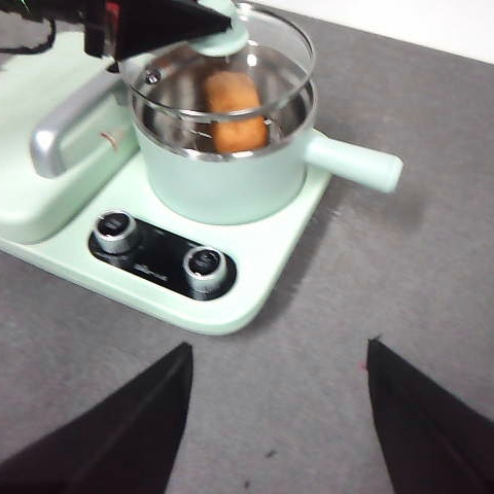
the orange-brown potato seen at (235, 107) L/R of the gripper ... Left.
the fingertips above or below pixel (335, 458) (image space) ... Above.
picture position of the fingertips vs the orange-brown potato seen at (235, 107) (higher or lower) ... Lower.
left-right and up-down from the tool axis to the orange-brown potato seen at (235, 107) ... 3.6 centimetres to the left, 4.0 centimetres up.
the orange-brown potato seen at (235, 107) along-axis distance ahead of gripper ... 29.5 centimetres.
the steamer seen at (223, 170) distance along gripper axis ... 25.0 centimetres.
